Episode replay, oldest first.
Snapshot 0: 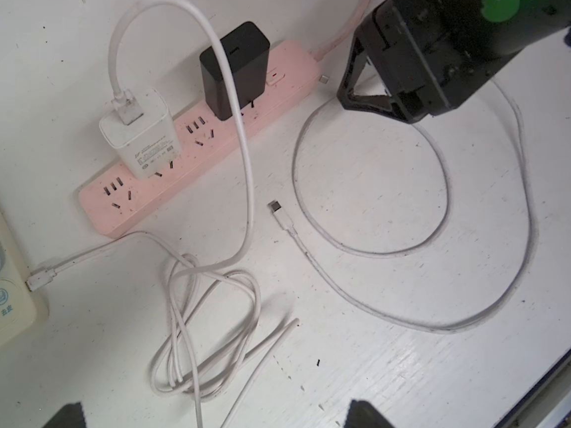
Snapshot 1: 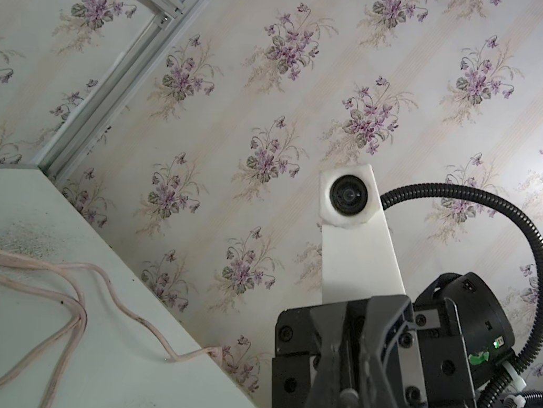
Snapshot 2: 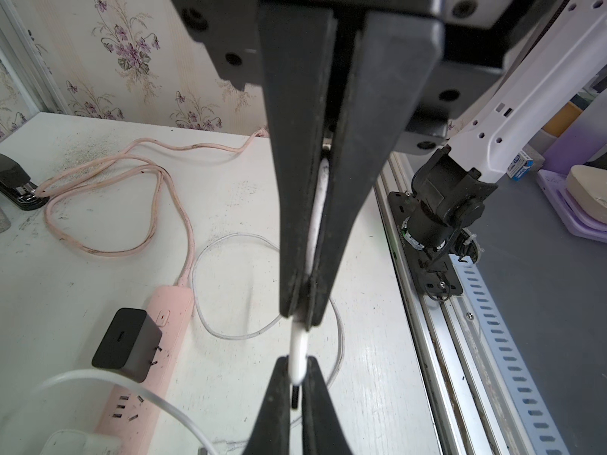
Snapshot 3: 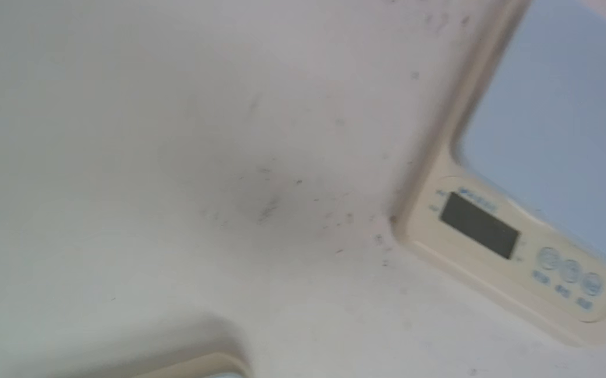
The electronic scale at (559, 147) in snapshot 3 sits 239 millimetres from the camera.
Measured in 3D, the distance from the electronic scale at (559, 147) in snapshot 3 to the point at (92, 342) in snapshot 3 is 284 millimetres.
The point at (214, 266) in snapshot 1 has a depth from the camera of 774 millimetres.
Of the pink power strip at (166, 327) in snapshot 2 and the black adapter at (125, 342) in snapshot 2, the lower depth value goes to the black adapter.
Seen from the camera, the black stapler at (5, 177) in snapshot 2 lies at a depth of 343 millimetres.
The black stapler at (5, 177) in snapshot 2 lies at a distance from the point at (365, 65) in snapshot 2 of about 512 millimetres.
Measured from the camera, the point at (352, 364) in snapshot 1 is 111 millimetres away.
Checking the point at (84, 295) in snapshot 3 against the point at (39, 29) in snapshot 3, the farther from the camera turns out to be the point at (39, 29) in snapshot 3.
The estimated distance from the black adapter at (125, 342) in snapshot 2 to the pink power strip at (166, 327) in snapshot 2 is 61 millimetres.
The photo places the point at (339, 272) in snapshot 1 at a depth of 190 millimetres.
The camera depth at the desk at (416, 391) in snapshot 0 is 280 millimetres.
